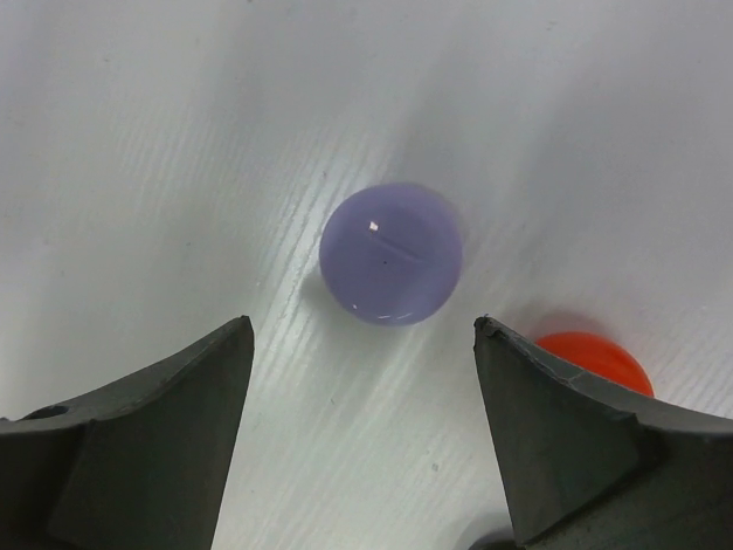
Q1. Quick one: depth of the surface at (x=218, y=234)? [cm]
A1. Depth: 18.0 cm.

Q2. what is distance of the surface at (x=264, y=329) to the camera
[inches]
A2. The depth is 7.2 in.

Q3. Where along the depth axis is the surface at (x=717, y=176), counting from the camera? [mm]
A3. Around 146 mm.

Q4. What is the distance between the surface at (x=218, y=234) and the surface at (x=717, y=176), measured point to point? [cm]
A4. They're about 17.6 cm apart.

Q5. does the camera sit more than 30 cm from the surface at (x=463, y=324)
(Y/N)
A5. N

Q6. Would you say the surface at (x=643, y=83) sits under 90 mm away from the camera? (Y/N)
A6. N

